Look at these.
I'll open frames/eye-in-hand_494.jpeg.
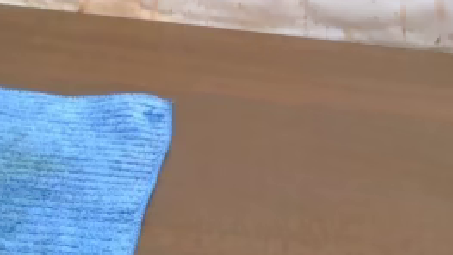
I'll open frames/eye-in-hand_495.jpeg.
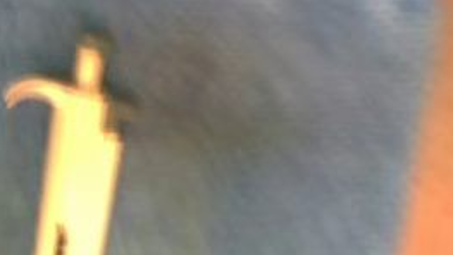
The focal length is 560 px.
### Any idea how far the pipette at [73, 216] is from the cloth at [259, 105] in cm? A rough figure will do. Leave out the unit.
10

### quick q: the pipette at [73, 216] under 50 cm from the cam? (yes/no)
Yes.

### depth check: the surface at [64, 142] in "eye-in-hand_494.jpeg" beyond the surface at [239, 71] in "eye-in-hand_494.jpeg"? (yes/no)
No.

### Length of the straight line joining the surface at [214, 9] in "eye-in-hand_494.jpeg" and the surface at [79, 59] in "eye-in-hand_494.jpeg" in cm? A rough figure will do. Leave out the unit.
17

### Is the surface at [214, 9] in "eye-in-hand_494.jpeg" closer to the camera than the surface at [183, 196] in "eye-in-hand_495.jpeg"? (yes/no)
No.

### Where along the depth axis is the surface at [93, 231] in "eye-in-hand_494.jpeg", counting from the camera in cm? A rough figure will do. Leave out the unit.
34

